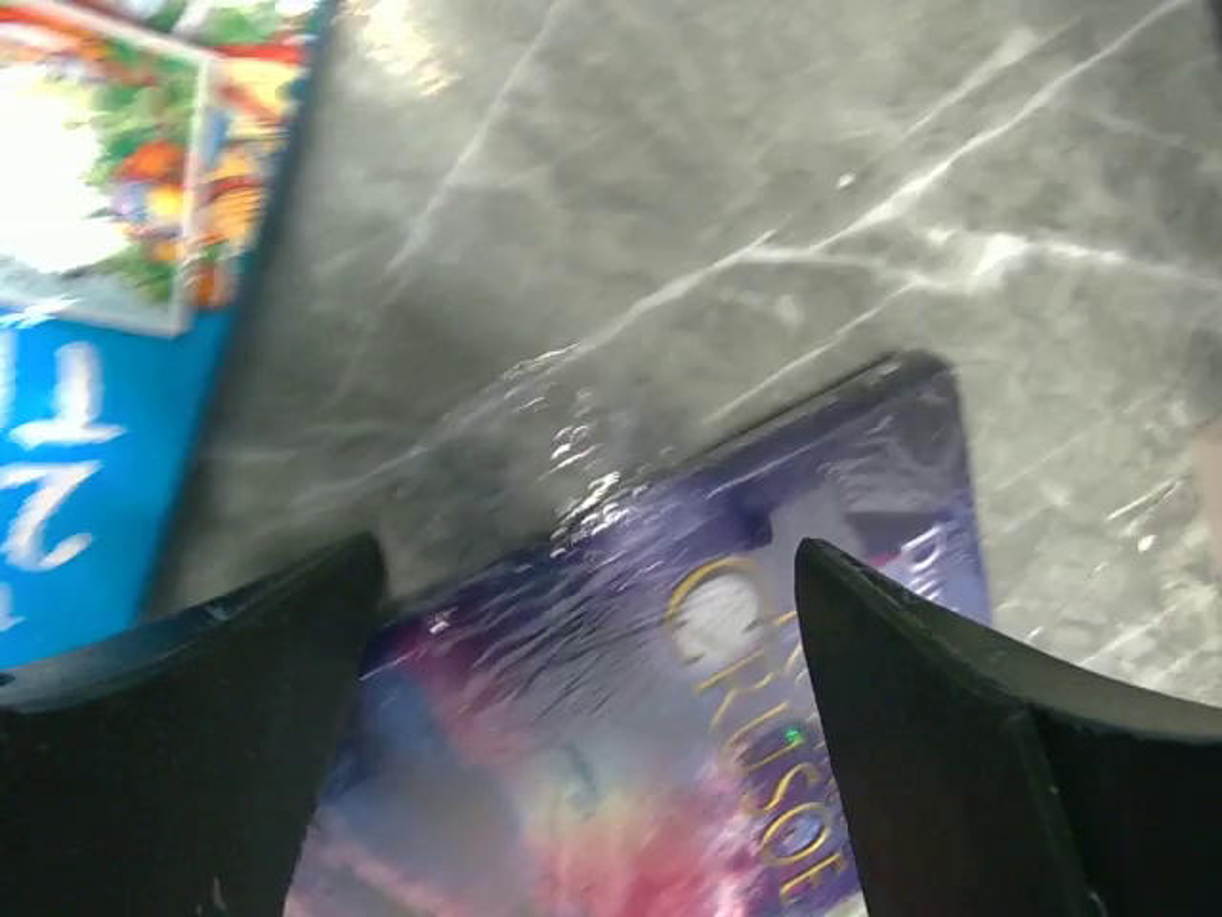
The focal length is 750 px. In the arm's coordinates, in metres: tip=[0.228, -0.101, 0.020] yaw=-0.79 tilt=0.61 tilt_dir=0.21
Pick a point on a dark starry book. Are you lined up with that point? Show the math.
Dark starry book: pixel (671, 763)
Going straight down, the gripper lands at: (578, 552)
Offset right in the image ≈ 0.021 m
Offset up in the image ≈ -0.057 m
Image right, in the arm's axes = (cos(yaw), sin(yaw)) = (cos(-0.79), sin(-0.79)) = (0.704, -0.710)
Image up, in the arm's axes = (-sin(yaw), cos(yaw)) = (0.710, 0.704)
Move = offset right · image right + offset up · image up = 0.021 · (0.704, -0.710) + (-0.057) · (0.710, 0.704) = (-0.026, -0.055) m
Target = tip + move = (0.228, -0.101) + (-0.026, -0.055) = (0.202, -0.156) m
Length of the move = √((-0.026)² + (-0.055)²) = 0.061 m
Lined up (within 0.02 m)? 0.061 ≥ 0.02, so no
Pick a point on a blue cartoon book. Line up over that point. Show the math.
Blue cartoon book: pixel (94, 384)
Going straight down, the gripper lands at: (578, 552)
Offset right in the image ≈ -0.074 m
Offset up in the image ≈ 0.042 m
Image right, in the arm's axes = (cos(yaw), sin(yaw)) = (cos(-0.79), sin(-0.79)) = (0.704, -0.710)
Image up, in the arm's axes = (-sin(yaw), cos(yaw)) = (0.710, 0.704)
Move = offset right · image right + offset up · image up = -0.074 · (0.704, -0.710) + 0.042 · (0.710, 0.704) = (-0.022, 0.082) m
Target = tip + move = (0.228, -0.101) + (-0.022, 0.082) = (0.206, -0.019) m
Length of the move = √((-0.022)² + 0.082²) = 0.085 m
Lined up before the move (within 0.02 m)? 0.085 ≥ 0.02, so no
